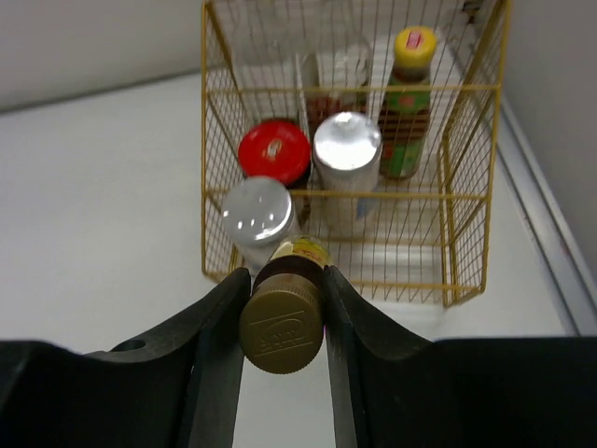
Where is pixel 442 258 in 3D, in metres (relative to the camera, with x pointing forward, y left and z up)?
(0.442, -0.171, -0.038)

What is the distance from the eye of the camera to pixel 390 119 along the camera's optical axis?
35.0 centimetres

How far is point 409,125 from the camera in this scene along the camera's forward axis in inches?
13.79

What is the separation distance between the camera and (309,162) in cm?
32.8

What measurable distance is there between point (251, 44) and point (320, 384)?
1.137 ft

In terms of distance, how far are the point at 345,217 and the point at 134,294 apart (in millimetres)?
290

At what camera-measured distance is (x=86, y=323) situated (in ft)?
1.522

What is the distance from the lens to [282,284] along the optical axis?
0.119 m

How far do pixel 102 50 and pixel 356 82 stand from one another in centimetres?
46.1

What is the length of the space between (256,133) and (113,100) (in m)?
0.397

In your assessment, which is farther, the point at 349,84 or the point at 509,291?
the point at 509,291

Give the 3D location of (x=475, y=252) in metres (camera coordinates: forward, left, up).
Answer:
(0.431, -0.205, -0.030)

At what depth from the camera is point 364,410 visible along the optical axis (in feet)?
0.187

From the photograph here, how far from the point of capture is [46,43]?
0.542 meters

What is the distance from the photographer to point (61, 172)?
557 mm

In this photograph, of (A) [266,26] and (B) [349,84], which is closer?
(A) [266,26]

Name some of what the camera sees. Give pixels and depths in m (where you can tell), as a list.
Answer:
- white table [92,187]: 0.541 m
- white wall [561,92]: 0.467 m
- grey strip [550,260]: 0.440 m
- gold wire basket [466,196]

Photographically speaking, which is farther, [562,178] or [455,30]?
[455,30]
